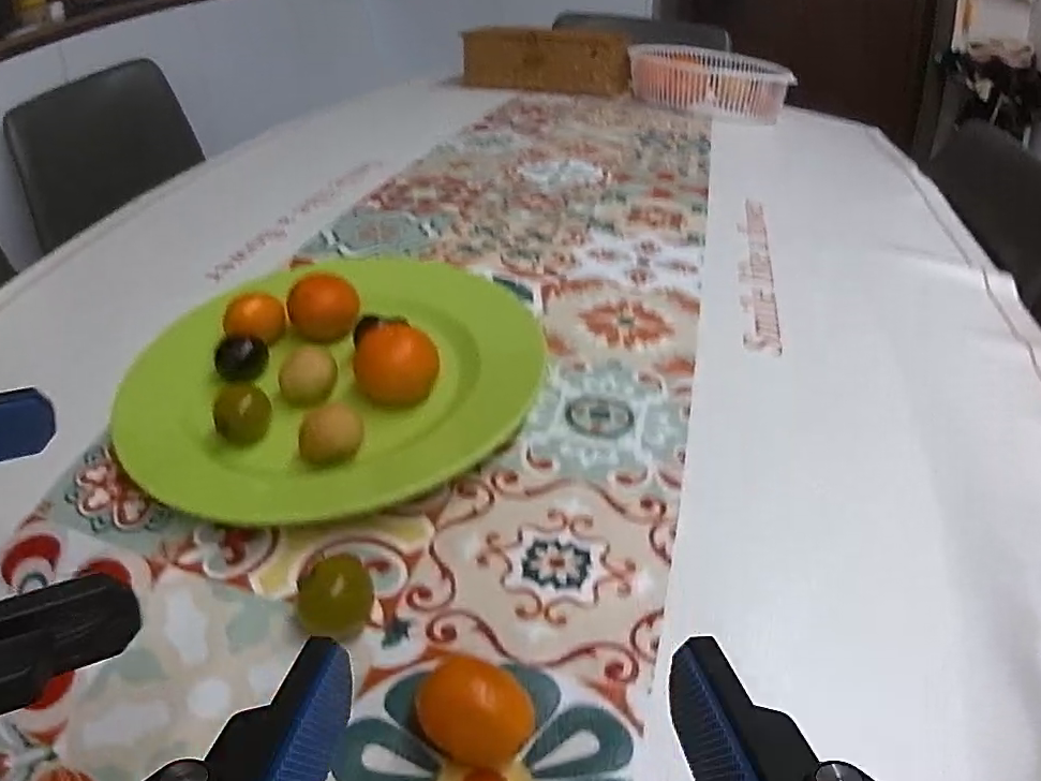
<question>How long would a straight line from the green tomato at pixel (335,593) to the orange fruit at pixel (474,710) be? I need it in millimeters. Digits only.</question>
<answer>63</answer>
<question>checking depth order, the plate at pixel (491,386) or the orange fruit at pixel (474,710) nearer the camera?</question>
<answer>orange fruit</answer>
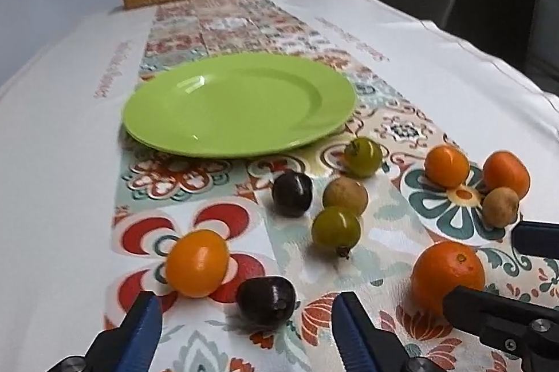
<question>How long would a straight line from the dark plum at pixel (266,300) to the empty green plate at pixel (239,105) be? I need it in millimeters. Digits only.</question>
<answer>222</answer>
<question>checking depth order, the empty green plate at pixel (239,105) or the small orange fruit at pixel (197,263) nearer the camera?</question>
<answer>small orange fruit</answer>
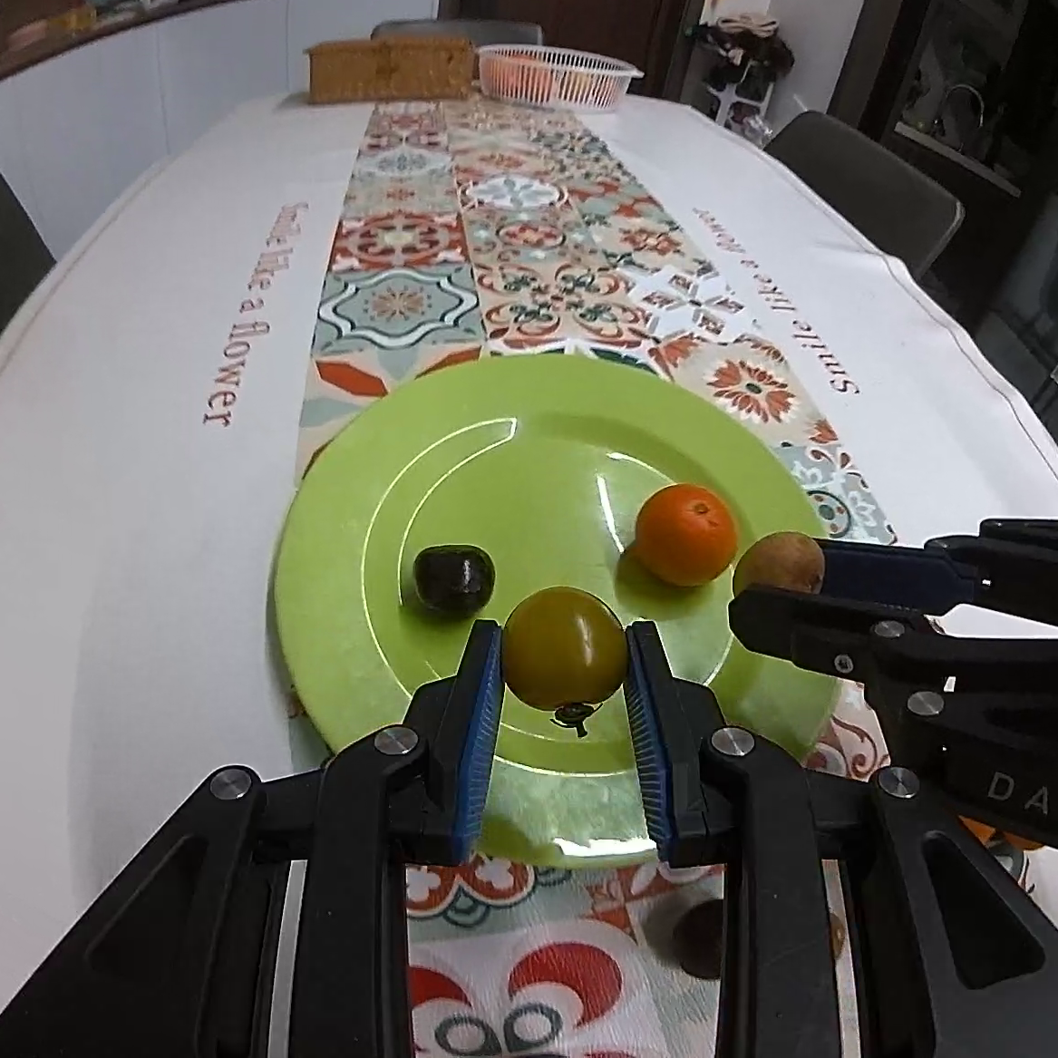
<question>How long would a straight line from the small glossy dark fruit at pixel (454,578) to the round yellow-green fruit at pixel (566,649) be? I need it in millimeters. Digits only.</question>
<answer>83</answer>
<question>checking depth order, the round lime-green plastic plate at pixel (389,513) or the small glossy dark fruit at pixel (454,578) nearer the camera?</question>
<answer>small glossy dark fruit</answer>
